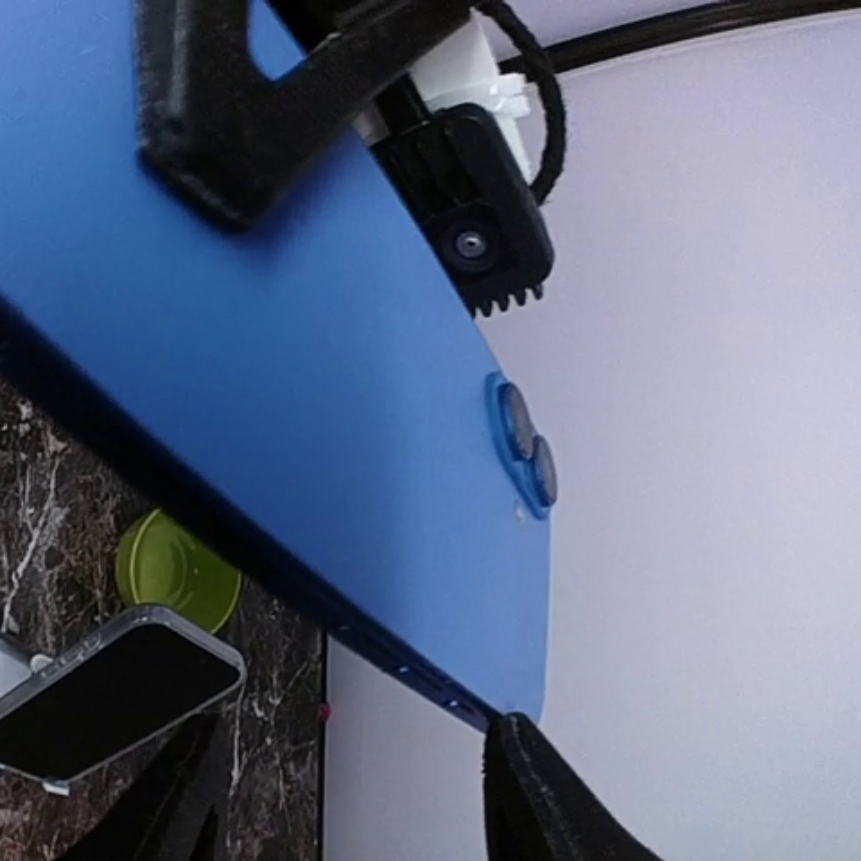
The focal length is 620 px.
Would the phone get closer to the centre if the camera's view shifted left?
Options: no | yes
yes
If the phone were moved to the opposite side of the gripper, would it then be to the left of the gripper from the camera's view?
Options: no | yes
no
